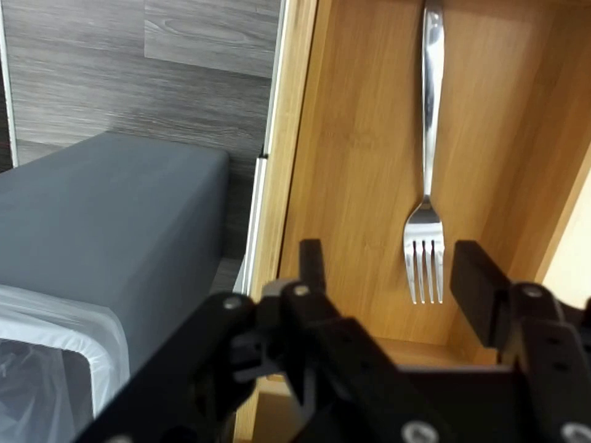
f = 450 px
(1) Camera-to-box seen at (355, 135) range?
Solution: about 28.6 centimeters
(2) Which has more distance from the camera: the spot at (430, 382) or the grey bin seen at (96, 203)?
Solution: the grey bin seen at (96, 203)
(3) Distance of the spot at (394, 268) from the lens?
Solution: about 32.6 centimeters
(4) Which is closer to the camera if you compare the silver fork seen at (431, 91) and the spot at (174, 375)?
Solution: the spot at (174, 375)
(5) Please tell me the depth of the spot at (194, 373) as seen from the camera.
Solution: about 9.1 centimeters
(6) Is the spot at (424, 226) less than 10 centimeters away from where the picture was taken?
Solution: no
